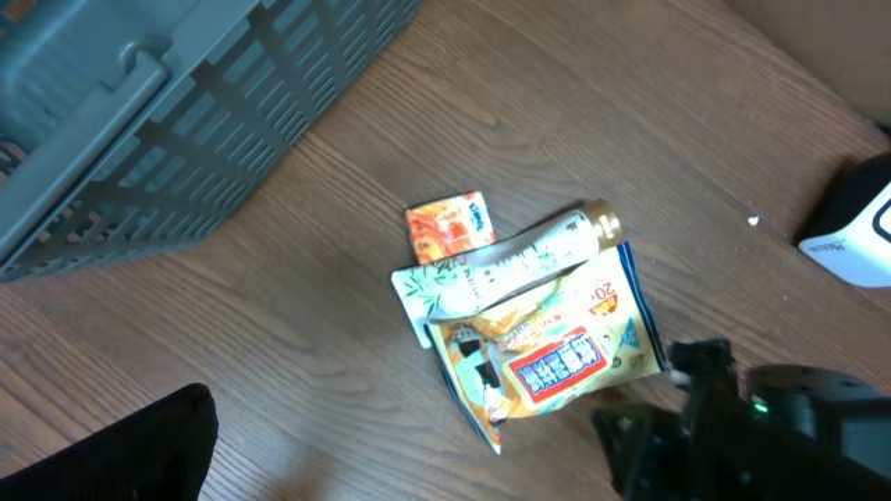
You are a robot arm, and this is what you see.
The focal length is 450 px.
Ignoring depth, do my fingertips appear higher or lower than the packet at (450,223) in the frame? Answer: lower
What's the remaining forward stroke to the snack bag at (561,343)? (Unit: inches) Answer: 10.6 inches
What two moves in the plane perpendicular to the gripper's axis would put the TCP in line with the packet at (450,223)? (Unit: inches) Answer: right: 0.1 inches / down: 3.4 inches
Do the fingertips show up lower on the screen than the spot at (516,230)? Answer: yes
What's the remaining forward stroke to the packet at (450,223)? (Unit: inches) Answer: 12.4 inches
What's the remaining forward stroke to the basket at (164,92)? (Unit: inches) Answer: 5.2 inches
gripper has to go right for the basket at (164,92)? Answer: no
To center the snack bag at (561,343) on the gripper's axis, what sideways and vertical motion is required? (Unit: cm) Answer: right: 10.6 centimetres / down: 18.8 centimetres
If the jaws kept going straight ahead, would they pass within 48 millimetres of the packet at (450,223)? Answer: no
